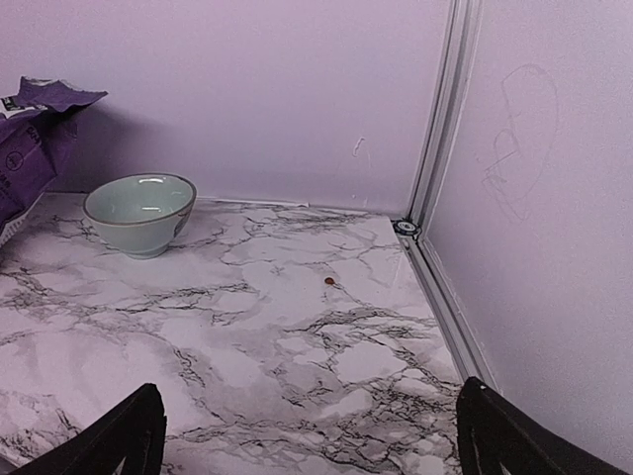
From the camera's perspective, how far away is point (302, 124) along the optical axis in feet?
1.476

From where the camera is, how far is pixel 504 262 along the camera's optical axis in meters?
0.306

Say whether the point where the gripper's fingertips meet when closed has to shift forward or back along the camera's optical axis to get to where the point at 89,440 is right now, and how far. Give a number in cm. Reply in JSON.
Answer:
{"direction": "back", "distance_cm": 3.6}

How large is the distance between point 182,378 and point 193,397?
1.8 centimetres

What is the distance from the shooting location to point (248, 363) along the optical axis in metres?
0.239

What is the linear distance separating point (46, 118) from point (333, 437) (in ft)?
1.295

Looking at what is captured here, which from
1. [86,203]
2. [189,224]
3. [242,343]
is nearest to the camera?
[242,343]

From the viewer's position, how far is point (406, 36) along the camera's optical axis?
390mm

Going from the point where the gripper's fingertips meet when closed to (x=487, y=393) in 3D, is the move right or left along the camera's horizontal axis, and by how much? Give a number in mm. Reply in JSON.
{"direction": "right", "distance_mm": 49}

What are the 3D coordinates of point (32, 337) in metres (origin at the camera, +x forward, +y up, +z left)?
(0.213, -0.088, 0.234)

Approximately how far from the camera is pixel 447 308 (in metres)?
0.332

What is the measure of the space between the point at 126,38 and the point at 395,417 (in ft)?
1.727

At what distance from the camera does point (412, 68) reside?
0.413m

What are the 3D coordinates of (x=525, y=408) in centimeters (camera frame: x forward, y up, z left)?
(23.0, -15.3, -19.1)

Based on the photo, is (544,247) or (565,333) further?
(544,247)

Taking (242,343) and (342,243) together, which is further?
(342,243)

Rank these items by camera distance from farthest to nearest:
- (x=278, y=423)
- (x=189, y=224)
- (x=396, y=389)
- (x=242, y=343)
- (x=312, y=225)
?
(x=312, y=225) → (x=189, y=224) → (x=242, y=343) → (x=396, y=389) → (x=278, y=423)

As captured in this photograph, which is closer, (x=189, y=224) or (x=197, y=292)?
(x=197, y=292)

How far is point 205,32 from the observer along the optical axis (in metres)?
0.376

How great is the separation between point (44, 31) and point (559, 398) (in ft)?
2.460

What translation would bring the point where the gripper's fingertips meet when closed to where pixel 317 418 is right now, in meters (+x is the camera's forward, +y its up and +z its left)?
(0.112, -0.071, -0.005)

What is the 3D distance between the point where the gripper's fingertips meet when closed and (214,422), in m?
0.136

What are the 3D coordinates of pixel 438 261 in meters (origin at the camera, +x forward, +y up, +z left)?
(0.448, -0.038, -0.181)

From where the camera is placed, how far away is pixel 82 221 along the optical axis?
1.231 feet

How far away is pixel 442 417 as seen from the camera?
20.9 cm

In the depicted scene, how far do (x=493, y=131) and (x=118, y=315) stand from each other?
1.403ft

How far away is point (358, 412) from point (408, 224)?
0.339 meters
